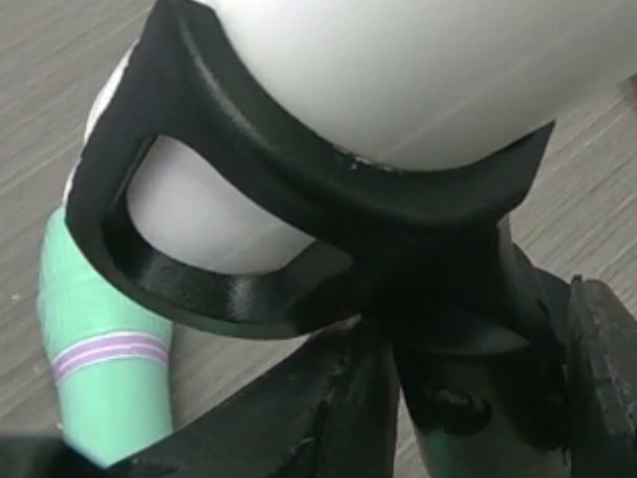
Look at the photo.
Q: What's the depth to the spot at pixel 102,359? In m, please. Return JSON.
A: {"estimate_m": 0.312}
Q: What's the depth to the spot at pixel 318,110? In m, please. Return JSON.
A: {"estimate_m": 0.073}
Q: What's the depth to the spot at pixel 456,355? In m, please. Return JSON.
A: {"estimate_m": 0.112}
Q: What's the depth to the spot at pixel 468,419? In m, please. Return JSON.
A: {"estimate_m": 0.121}
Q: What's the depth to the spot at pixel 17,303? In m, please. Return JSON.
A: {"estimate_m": 0.381}
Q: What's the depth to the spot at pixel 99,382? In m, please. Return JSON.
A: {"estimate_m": 0.309}
